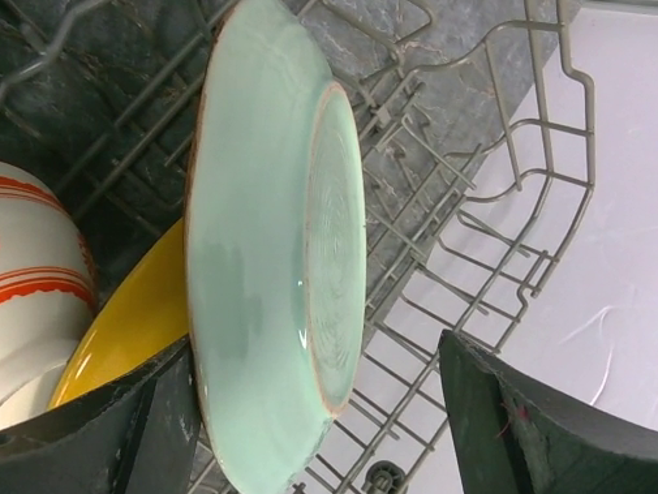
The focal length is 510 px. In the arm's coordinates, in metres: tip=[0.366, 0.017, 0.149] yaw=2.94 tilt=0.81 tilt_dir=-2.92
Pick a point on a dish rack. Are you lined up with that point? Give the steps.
Dish rack: pixel (93, 41)
Where the gripper would land if lowered vertically: (122, 201)
Error right in the image ≈ 0.002 m
Error up in the image ≈ 0.068 m
Image right, in the arm's axes = (cos(yaw), sin(yaw)) = (cos(2.94), sin(2.94)) = (-0.980, 0.200)
Image up, in the arm's axes = (-sin(yaw), cos(yaw)) = (-0.200, -0.980)
Move = error right * image right + error up * image up = 0.002 * (-0.980, 0.200) + 0.068 * (-0.200, -0.980) = (-0.016, -0.066) m
Goal = tip + move = (0.366, 0.017) + (-0.016, -0.066) = (0.350, -0.049) m
Length of the move = sqrt((-0.016)^2 + (-0.066)^2) = 0.068 m
Lined up (within 0.02 m)? 0.068 >= 0.02, so no
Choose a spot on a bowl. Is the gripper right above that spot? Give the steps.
Bowl: pixel (3, 262)
Where the gripper would land if lowered vertically: (122, 201)
Error right in the image ≈ -0.061 m
Error up in the image ≈ 0.024 m, ignoring height (the point only appears below the landing spot because of the viewpoint)
Image right, in the arm's axes = (cos(yaw), sin(yaw)) = (cos(2.94), sin(2.94)) = (-0.980, 0.200)
Image up, in the arm's axes = (-sin(yaw), cos(yaw)) = (-0.200, -0.980)
Move = error right * image right + error up * image up = -0.061 * (-0.980, 0.200) + 0.024 * (-0.200, -0.980) = (0.055, -0.036) m
Goal = tip + move = (0.366, 0.017) + (0.055, -0.036) = (0.421, -0.019) m
Length of the move = sqrt(0.055^2 + (-0.036)^2) = 0.066 m
Lined up (within 0.02 m)? 0.066 >= 0.02, so no
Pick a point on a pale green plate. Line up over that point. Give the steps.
Pale green plate: pixel (275, 249)
Where the gripper would land if lowered vertically: (122, 201)
Error right in the image ≈ -0.011 m, ignoring height (the point only appears right of the landing spot because of the viewpoint)
Error up in the image ≈ 0.032 m, ignoring height (the point only appears below the landing spot because of the viewpoint)
Image right, in the arm's axes = (cos(yaw), sin(yaw)) = (cos(2.94), sin(2.94)) = (-0.980, 0.200)
Image up, in the arm's axes = (-sin(yaw), cos(yaw)) = (-0.200, -0.980)
Move = error right * image right + error up * image up = -0.011 * (-0.980, 0.200) + 0.032 * (-0.200, -0.980) = (0.004, -0.034) m
Goal = tip + move = (0.366, 0.017) + (0.004, -0.034) = (0.370, -0.017) m
Length of the move = sqrt(0.004^2 + (-0.034)^2) = 0.034 m
Lined up already (within 0.02 m)? 0.034 >= 0.02, so no
